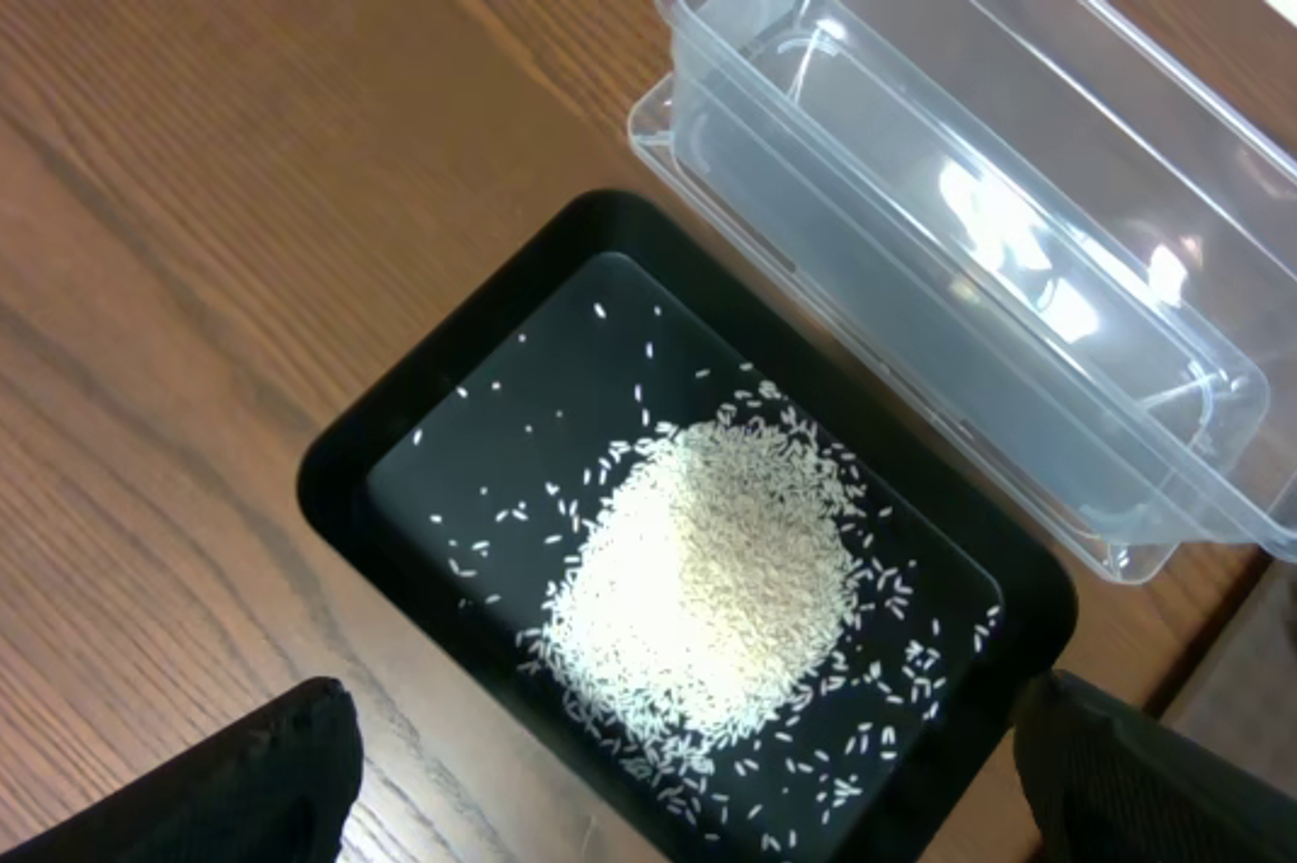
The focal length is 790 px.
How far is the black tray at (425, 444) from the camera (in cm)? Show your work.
Physical span ≈ 28.7 cm
Edge pixels: (443, 325), (958, 796)
Span in the image = √((958 − 443)² + (796 − 325)²) = 698 px
Depth = focal length × physical span ÷ span in the image = 790 × 28.7 ÷ 698 = 32.5 cm
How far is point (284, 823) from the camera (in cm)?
8.4
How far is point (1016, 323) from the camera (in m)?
0.274
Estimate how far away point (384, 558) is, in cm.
32.3
